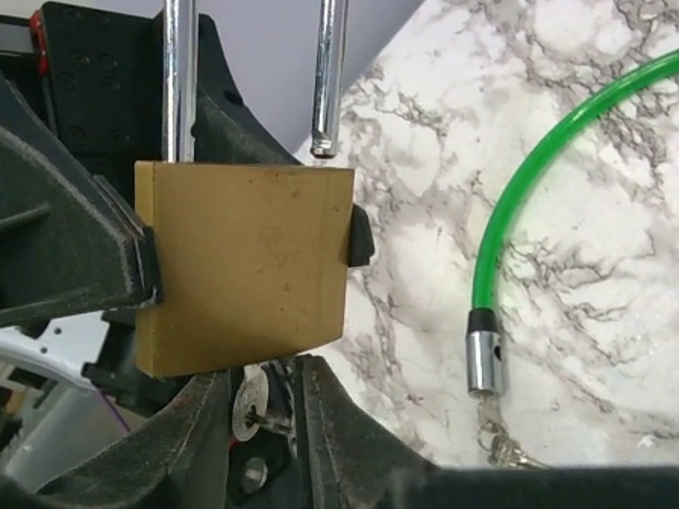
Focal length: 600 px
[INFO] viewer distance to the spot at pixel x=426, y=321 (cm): 45
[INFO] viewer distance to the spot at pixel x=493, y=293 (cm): 42
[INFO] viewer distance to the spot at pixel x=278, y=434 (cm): 49
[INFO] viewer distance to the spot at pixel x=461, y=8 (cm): 60
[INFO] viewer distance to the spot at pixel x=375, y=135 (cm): 60
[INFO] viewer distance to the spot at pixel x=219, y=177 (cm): 12
